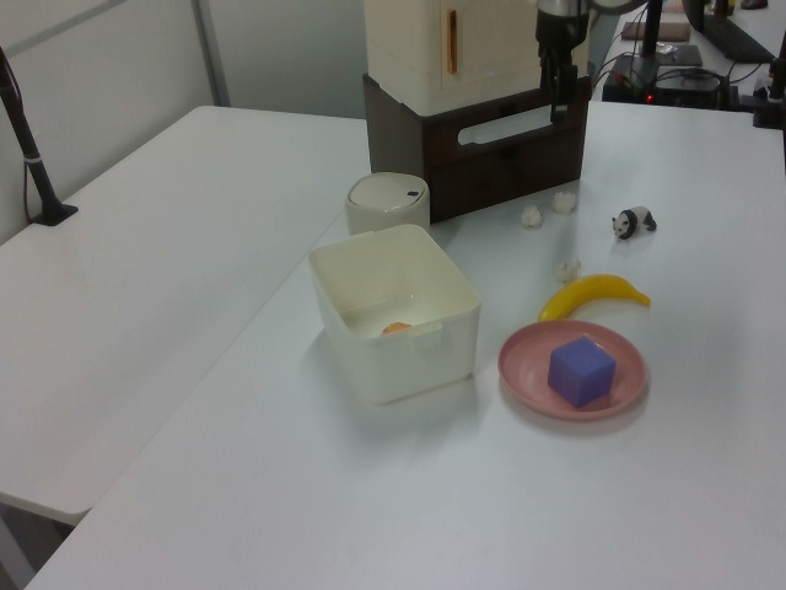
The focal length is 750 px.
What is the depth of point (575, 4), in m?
1.034
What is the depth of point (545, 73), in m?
1.213
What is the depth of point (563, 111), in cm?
115.0
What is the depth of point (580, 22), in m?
1.067
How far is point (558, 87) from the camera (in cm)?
110.3
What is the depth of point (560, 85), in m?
1.099
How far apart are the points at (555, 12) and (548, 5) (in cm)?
1.4
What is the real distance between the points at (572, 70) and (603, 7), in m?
0.161
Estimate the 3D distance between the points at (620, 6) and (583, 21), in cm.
16.0
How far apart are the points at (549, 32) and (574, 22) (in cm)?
3.7
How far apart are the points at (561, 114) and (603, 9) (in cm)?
23.7
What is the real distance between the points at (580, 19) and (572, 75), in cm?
7.7
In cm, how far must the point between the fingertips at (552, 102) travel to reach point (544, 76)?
4.8
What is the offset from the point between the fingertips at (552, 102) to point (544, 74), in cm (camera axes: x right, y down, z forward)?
-1.0, -4.8, 1.0
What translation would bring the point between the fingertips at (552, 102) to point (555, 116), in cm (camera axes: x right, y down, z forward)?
-0.4, 3.3, -4.8
